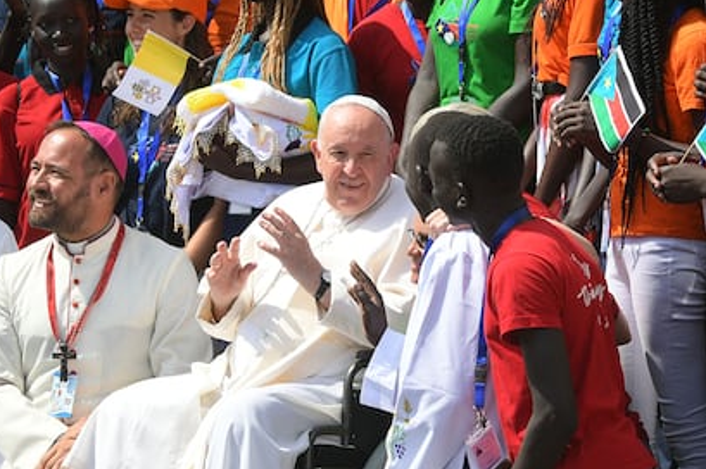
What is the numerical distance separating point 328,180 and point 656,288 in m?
2.24

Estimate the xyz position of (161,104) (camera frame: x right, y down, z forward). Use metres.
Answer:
(-0.78, -0.53, 18.17)

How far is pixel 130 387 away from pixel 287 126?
1521mm

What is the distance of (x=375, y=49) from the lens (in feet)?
60.4

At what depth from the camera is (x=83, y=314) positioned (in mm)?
16787

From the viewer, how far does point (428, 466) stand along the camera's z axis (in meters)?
13.5

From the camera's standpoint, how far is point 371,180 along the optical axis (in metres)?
16.3

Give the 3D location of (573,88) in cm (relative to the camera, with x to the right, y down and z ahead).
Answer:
(75, -49, 1508)

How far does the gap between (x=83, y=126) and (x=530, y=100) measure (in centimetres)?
193

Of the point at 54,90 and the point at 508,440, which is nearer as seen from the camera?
the point at 508,440

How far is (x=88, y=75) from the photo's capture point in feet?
63.5

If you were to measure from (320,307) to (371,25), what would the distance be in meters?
3.09

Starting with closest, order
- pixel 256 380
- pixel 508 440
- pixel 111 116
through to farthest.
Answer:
1. pixel 508 440
2. pixel 256 380
3. pixel 111 116

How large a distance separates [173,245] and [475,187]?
5.20 meters

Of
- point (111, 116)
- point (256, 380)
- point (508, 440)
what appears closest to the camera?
point (508, 440)

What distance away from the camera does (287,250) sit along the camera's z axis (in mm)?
15428

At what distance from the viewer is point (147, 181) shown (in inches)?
724

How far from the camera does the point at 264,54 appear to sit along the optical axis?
17.7 m

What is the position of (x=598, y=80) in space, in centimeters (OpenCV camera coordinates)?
(79, -50, 1442)

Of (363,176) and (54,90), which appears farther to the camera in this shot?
(54,90)

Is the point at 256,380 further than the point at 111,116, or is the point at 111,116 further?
the point at 111,116

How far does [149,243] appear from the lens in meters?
17.2

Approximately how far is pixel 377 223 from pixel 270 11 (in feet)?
5.78
